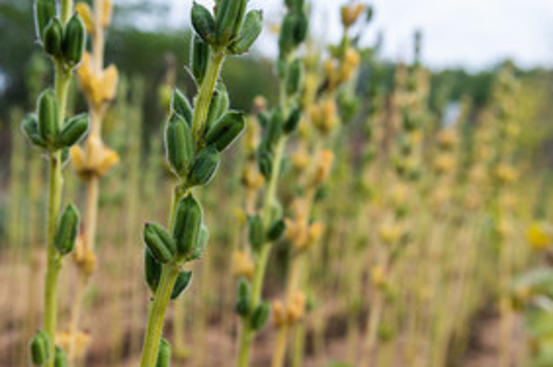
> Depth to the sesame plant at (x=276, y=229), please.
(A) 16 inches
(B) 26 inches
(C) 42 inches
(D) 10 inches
(A) 16 inches
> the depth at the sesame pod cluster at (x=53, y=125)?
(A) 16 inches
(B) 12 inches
(B) 12 inches
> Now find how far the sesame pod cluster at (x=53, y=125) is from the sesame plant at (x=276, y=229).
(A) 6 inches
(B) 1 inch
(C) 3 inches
(A) 6 inches
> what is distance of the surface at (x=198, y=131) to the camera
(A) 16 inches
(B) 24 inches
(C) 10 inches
(C) 10 inches
